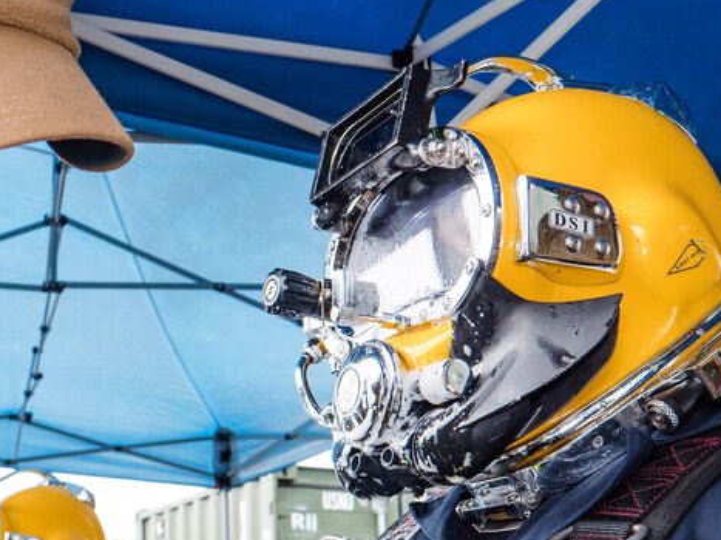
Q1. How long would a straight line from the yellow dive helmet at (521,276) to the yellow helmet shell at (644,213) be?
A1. About 5 inches

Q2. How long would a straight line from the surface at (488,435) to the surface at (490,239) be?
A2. About 5 inches

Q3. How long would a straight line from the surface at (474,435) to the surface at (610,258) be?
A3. About 6 inches

